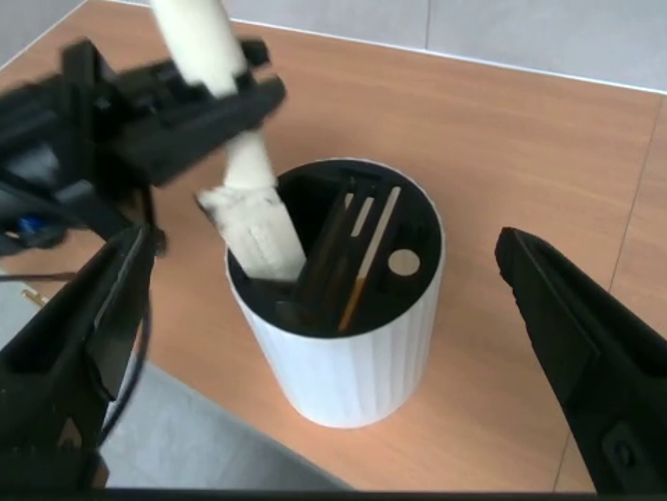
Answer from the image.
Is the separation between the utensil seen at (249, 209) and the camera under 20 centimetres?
No.

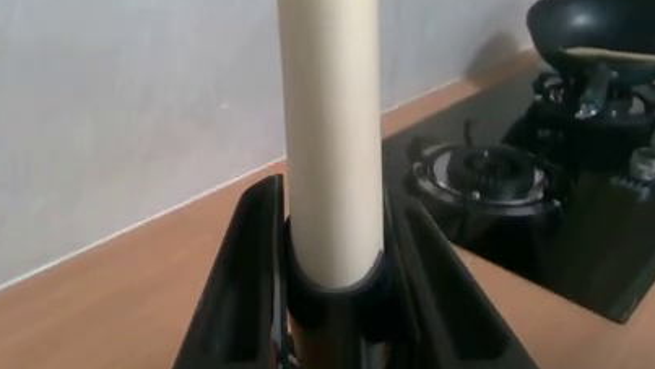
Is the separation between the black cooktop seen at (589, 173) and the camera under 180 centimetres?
Yes.

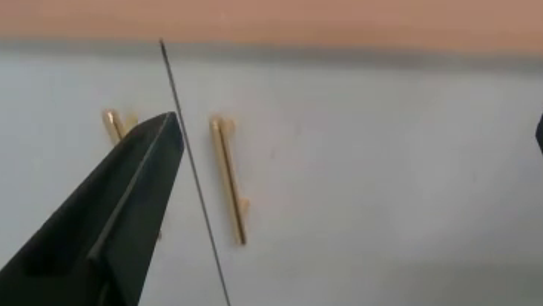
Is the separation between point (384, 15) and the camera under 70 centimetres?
Yes.

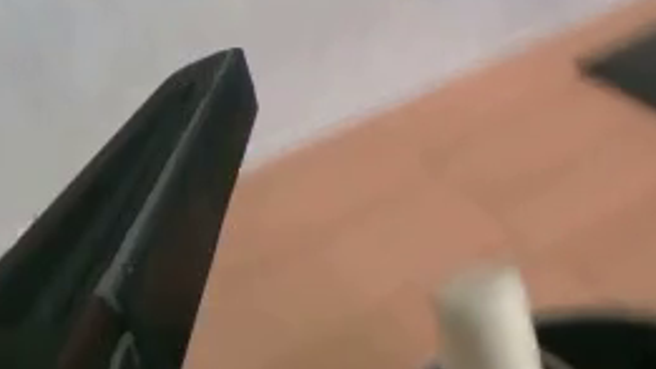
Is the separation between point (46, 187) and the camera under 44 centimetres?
No.

